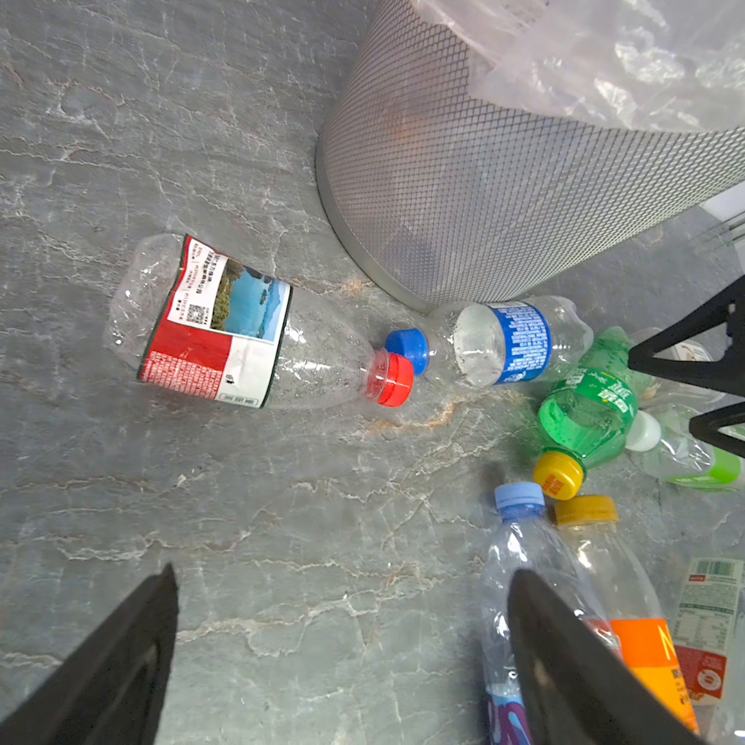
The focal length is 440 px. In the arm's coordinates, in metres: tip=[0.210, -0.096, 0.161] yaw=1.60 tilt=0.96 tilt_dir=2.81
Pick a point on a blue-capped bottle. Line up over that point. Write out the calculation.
Blue-capped bottle: pixel (480, 344)
Spot straight below the gripper: (189, 576)
Gap right in the image ~ 0.169 m
Gap up in the image ~ 0.132 m
Image right, in the arm's axes = (cos(yaw), sin(yaw)) = (cos(1.60), sin(1.60)) = (-0.029, 1.000)
Image up, in the arm's axes = (-sin(yaw), cos(yaw)) = (-1.000, -0.029)
Move = gap right * image right + gap up * image up = 0.169 * (-0.029, 1.000) + 0.132 * (-1.000, -0.029) = (-0.137, 0.165) m
Target = tip + move = (0.210, -0.096) + (-0.137, 0.165) = (0.073, 0.069) m
Length of the move = sqrt((-0.137)**2 + 0.165**2) = 0.214 m
Already lined up (within 0.02 m)? 0.214 >= 0.02, so no
